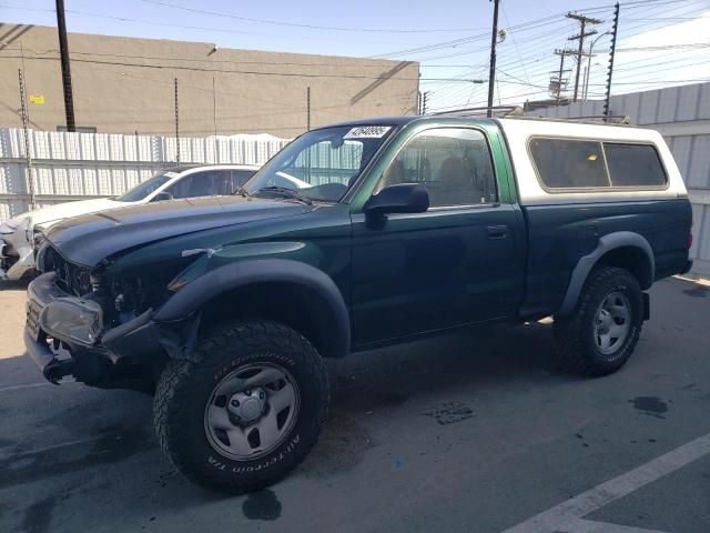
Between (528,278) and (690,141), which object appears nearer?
(528,278)

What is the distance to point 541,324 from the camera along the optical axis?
6.17m

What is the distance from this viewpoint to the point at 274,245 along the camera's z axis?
9.74ft

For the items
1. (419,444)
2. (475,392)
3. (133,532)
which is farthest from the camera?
(475,392)

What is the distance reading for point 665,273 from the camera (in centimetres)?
504

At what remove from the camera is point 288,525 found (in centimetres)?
272

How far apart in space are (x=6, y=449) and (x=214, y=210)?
1976 millimetres

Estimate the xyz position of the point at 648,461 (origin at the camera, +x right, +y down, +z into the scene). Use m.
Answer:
(1.75, 1.16, 3.31)

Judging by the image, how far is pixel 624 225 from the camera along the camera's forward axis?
4555 millimetres

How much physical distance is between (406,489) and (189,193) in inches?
231

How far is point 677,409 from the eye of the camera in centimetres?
405

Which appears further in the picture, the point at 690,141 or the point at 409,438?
the point at 690,141

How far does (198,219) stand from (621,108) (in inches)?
384

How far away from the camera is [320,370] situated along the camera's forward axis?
3.10m

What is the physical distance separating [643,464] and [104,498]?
3.06 metres

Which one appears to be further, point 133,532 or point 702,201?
point 702,201

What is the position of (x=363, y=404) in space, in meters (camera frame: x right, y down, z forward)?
(0.06, 1.03, 4.12)

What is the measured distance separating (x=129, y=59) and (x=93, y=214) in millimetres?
28201

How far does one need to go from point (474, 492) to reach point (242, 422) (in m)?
1.30

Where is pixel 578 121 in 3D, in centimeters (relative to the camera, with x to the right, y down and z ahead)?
(189, -122, 468)

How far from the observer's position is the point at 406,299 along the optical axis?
11.4 ft

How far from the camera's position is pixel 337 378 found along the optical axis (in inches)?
182

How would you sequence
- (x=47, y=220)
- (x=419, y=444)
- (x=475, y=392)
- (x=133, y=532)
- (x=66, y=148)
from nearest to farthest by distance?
(x=133, y=532) → (x=419, y=444) → (x=475, y=392) → (x=47, y=220) → (x=66, y=148)
